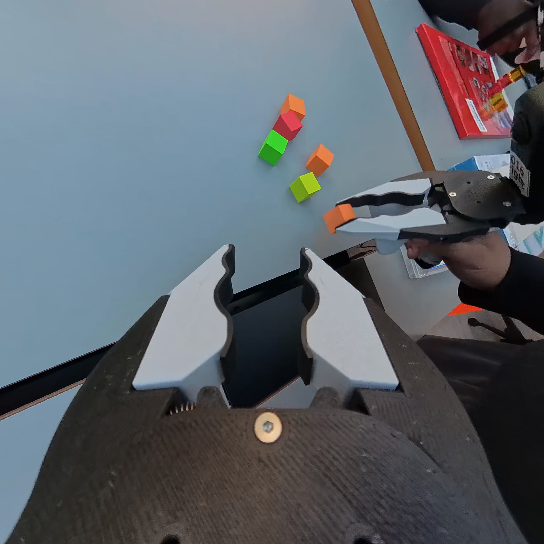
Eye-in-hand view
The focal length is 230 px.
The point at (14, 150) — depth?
Around 7.5 in.
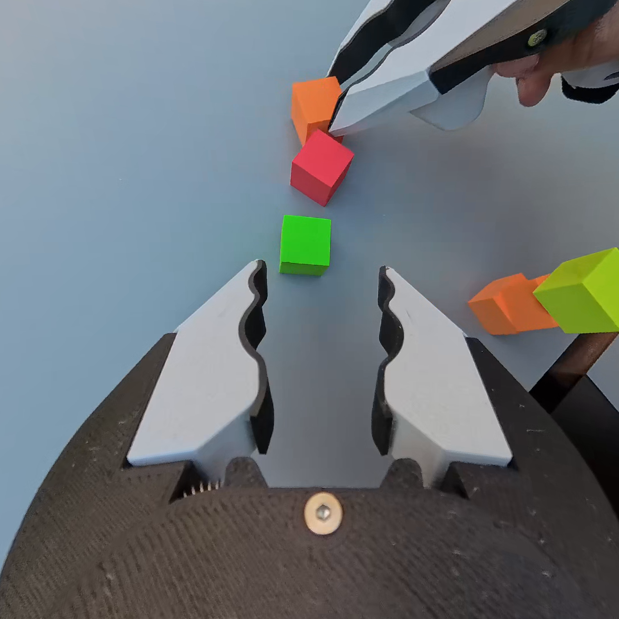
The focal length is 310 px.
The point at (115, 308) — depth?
Around 6.8 in.
